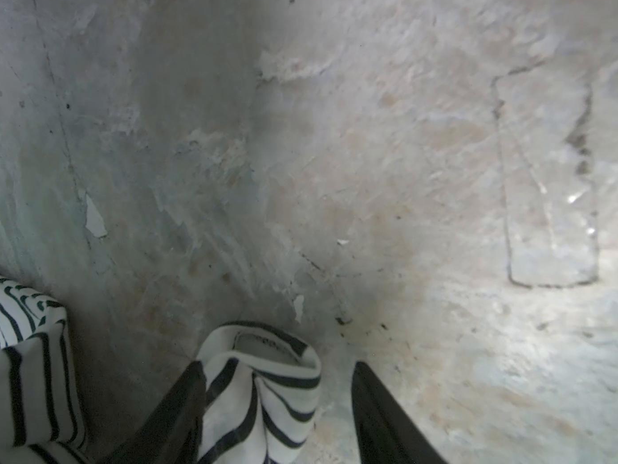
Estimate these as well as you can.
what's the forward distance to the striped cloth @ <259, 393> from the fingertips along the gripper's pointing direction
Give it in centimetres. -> ~0.5 centimeters
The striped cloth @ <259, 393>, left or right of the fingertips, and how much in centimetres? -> left: 0.7 centimeters
